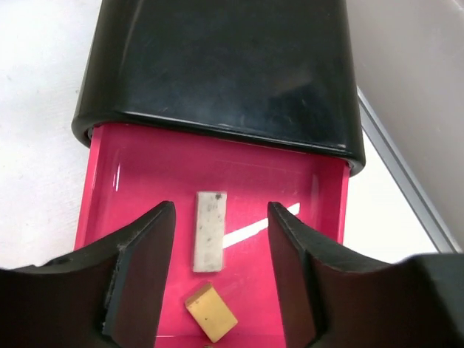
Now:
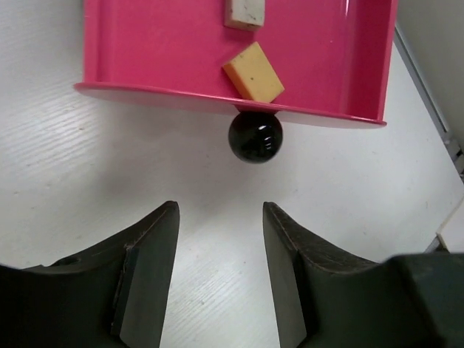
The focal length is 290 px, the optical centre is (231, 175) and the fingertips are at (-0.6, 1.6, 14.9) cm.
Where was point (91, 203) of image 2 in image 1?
out of view
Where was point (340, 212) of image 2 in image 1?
out of view
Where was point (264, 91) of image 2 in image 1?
[217, 328]
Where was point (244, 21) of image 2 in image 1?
[203, 271]
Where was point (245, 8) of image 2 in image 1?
[205, 262]
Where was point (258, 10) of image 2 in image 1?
[216, 261]
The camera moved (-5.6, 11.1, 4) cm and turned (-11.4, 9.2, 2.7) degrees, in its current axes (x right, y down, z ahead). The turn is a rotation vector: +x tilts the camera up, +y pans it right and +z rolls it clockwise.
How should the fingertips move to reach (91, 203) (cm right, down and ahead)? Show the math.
In image 1: out of view, so can't triangulate
Depth by eye ≈ 22.2 cm
Right of the camera = (x - centre x) · depth / focal length = (91 - 231) · 22.2 / 290 = -10.7 cm
Down from the camera = (y - centre y) · depth / focal length = (203 - 175) · 22.2 / 290 = 2.1 cm
From the fingertips = (right, down, depth) - fingertips = (-10.7, 2.1, 22.2) - (-0.6, 1.6, 14.9) = (-10.1, 0.5, 7.3) cm
Is that point where the fingertips would close? no
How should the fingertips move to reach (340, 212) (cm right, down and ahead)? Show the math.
In image 1: out of view, so can't triangulate
Depth by eye ≈ 32.8 cm
Right of the camera = (x - centre x) · depth / focal length = (340 - 231) · 32.8 / 290 = 12.3 cm
Down from the camera = (y - centre y) · depth / focal length = (212 - 175) · 32.8 / 290 = 4.2 cm
From the fingertips = (right, down, depth) - fingertips = (12.3, 4.2, 32.8) - (-0.6, 1.6, 14.9) = (12.9, 2.6, 17.9) cm
Is that point where the fingertips would close? no
